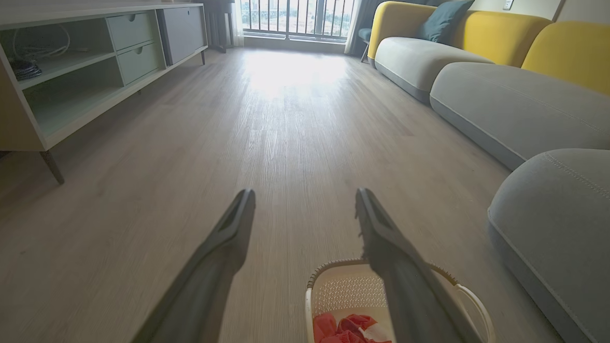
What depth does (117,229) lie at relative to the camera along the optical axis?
2.440 feet

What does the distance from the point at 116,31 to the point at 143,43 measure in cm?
22.8

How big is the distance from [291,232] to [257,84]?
1.569 metres

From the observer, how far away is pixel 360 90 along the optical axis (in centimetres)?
207.3

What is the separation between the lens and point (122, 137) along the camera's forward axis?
1185 mm

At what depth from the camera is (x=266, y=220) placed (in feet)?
2.627

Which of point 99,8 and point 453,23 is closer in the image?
point 99,8

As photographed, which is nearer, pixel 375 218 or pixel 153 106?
pixel 375 218

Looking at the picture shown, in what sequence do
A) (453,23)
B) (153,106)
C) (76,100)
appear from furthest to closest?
(453,23)
(153,106)
(76,100)

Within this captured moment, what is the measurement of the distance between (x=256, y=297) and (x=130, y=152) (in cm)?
87.4

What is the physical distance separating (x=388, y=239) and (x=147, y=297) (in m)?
0.688

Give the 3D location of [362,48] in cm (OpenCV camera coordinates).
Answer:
(80.3, -172.8, 348.8)

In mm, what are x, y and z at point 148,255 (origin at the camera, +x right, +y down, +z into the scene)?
(-413, 221, 678)

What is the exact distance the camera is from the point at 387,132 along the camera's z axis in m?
1.414

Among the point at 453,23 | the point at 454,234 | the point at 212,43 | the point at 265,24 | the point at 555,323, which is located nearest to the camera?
the point at 555,323

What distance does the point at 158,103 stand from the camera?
5.064 ft

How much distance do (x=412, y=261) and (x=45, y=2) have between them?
184.2cm

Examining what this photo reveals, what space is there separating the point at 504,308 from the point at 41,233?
49.45 inches

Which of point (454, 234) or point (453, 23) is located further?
point (453, 23)

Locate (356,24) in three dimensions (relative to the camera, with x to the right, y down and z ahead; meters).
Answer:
(0.702, -2.030, 3.405)

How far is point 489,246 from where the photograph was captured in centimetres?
75.6

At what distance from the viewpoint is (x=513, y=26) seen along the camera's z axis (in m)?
1.668

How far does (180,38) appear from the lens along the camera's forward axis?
5.646 feet
